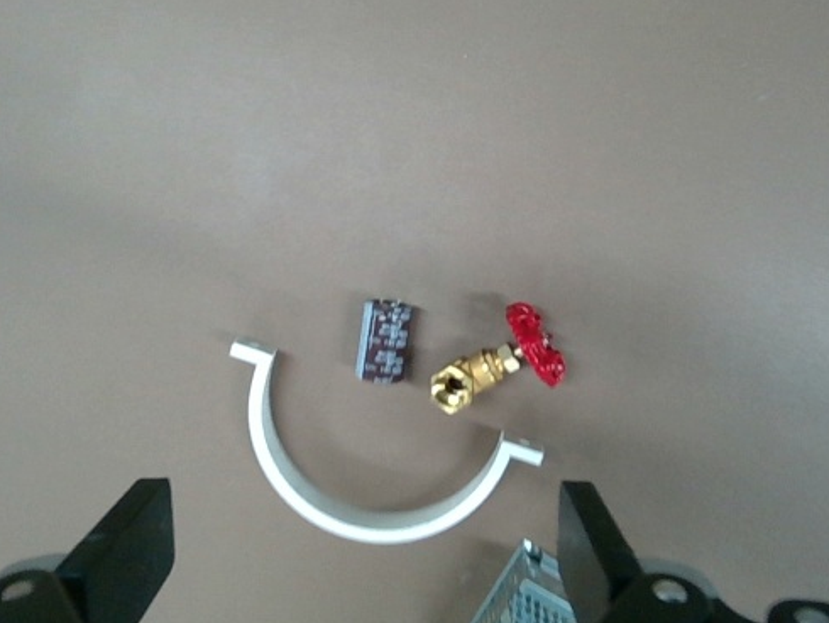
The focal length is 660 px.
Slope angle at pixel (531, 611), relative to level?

~1°.

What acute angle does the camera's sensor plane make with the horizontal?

~9°.

